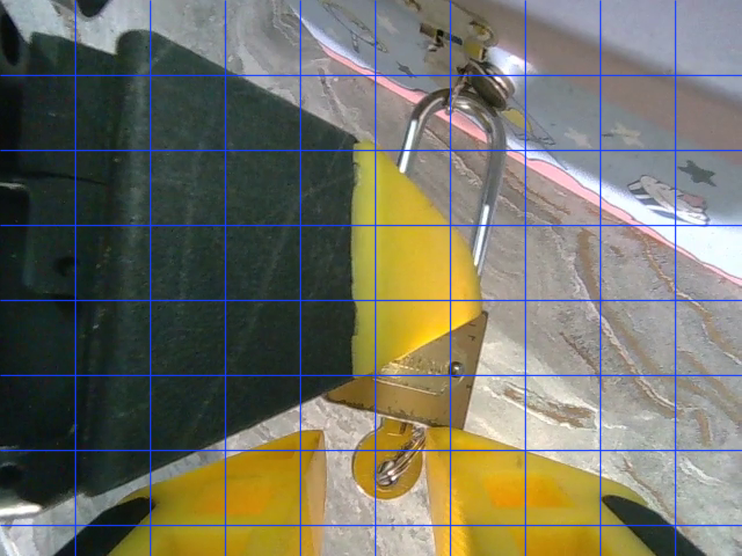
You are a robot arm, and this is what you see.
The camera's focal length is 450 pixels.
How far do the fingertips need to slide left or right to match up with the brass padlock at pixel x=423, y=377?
That's 0.9 cm to the right.
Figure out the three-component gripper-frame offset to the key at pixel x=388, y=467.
Move 0.3 cm to the right, 0.9 cm down and 0.3 cm forward.
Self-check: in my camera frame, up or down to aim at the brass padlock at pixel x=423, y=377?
Move up in the image.
